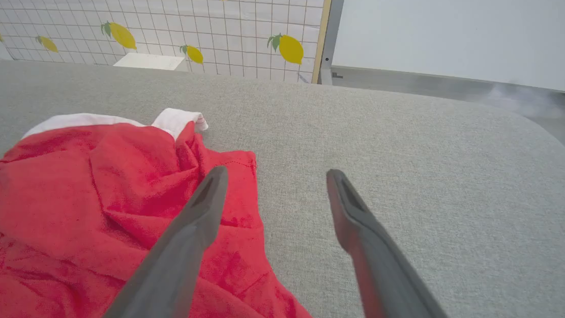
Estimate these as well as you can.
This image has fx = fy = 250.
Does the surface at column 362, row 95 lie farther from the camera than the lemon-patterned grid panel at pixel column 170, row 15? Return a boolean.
False

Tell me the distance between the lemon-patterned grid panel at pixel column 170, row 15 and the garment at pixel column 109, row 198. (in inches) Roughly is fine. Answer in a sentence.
The real-world distance between the lemon-patterned grid panel at pixel column 170, row 15 and the garment at pixel column 109, row 198 is approximately 31in.

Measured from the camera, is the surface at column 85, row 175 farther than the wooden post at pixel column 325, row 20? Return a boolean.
False

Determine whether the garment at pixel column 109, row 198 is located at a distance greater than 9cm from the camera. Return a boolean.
True

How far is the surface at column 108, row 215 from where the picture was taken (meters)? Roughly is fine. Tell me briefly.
The depth of the surface at column 108, row 215 is 0.16m.

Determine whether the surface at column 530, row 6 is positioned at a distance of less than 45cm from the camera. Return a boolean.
False

